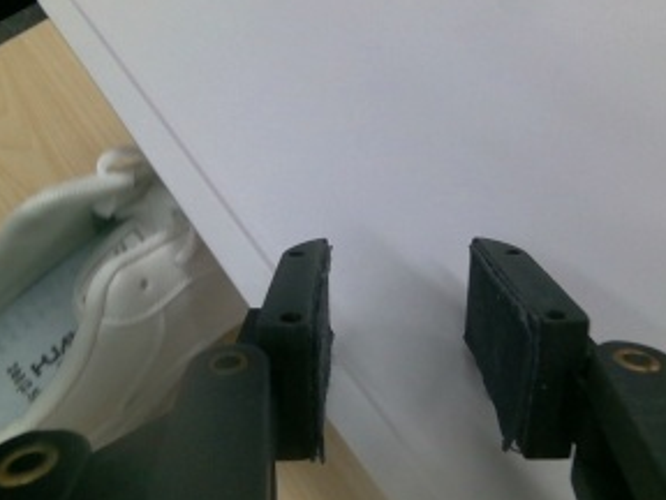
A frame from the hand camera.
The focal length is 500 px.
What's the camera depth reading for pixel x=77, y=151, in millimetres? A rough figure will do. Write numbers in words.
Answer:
three hundred sixty-six millimetres
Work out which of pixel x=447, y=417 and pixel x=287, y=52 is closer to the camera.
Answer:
pixel x=447, y=417
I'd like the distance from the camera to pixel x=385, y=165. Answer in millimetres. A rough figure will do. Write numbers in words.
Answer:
one hundred twenty-nine millimetres
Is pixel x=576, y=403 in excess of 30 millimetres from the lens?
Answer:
yes
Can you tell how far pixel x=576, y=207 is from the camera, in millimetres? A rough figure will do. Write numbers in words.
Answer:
one hundred eighteen millimetres
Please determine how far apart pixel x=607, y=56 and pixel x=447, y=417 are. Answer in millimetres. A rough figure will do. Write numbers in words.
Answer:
one hundred sixteen millimetres
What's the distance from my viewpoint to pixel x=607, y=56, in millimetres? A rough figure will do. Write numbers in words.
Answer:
one hundred forty-two millimetres
